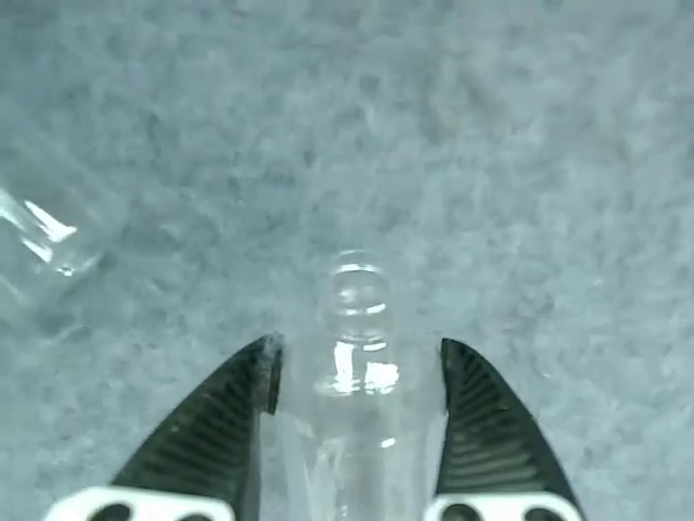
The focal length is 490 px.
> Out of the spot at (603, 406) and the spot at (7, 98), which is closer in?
the spot at (7, 98)
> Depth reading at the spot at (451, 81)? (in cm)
15.1 centimetres
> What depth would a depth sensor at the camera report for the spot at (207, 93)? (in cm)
14.7 centimetres
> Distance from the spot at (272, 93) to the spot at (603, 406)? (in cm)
15.8 centimetres
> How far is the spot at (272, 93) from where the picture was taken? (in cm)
14.9 centimetres
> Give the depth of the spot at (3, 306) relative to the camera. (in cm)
15.6 centimetres
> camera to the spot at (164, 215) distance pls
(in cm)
15.4 centimetres
